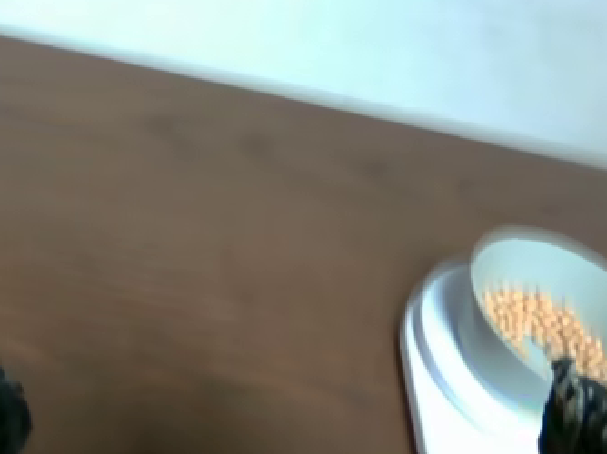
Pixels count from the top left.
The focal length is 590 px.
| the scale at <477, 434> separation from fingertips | 27 cm |
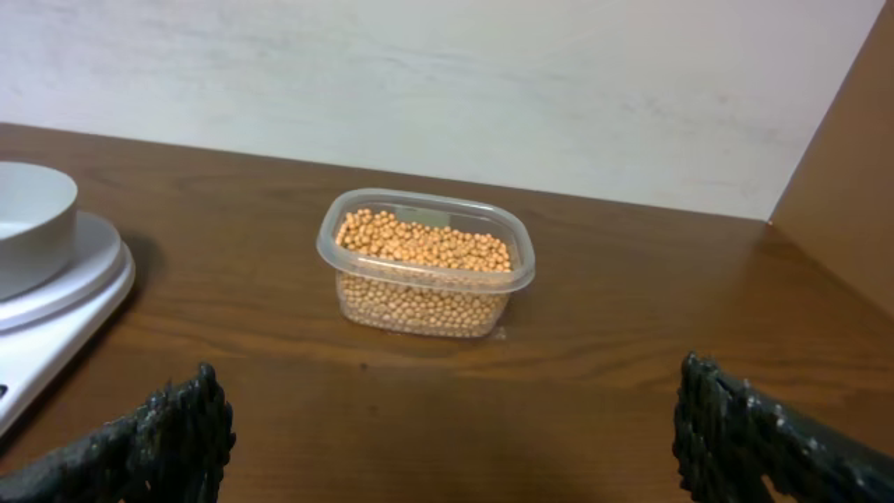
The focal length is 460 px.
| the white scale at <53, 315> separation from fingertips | 30 cm |
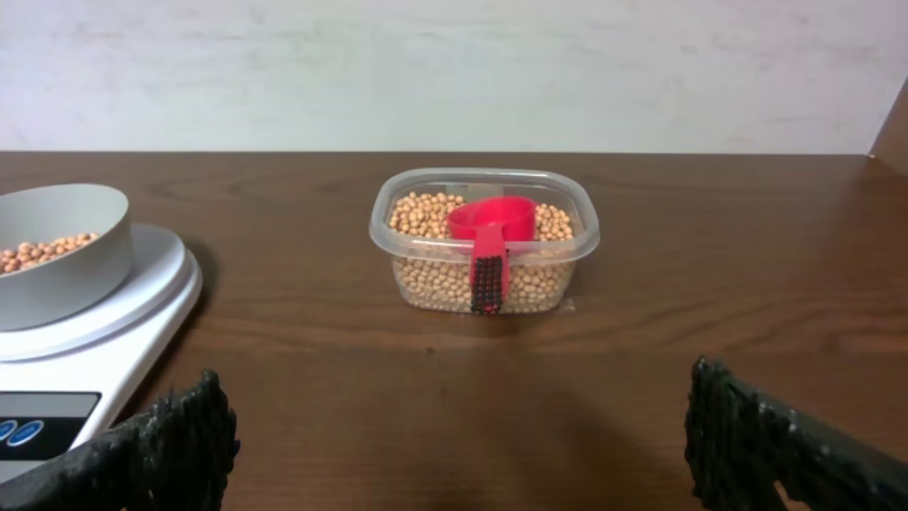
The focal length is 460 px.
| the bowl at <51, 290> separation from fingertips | 28 cm |
